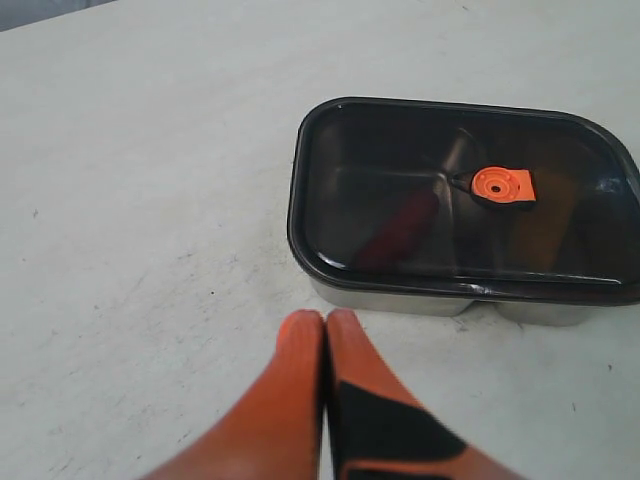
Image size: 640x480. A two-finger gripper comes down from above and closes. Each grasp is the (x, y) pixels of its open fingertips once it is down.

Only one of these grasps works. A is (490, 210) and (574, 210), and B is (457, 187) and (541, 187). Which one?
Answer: B

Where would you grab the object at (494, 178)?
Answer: [[459, 197], [541, 184]]

